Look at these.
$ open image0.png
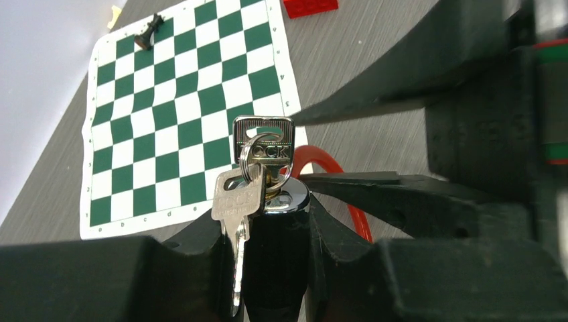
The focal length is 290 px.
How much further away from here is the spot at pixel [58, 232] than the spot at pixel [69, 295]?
37.9 cm
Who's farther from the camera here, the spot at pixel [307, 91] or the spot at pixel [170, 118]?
The spot at pixel [170, 118]
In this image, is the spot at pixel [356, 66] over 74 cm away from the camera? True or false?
False
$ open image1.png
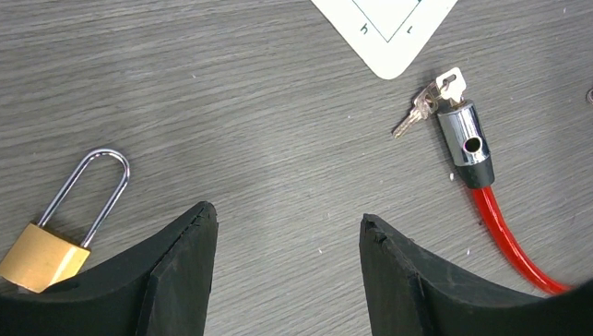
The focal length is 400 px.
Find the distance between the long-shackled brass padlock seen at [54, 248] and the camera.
18.2 cm
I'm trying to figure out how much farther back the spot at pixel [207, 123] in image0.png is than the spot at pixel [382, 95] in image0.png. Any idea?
26.3 cm
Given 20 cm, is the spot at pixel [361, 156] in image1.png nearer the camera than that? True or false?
False
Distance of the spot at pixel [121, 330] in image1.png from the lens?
6.5 cm
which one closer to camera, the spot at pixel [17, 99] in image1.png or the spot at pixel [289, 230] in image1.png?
The spot at pixel [17, 99] in image1.png
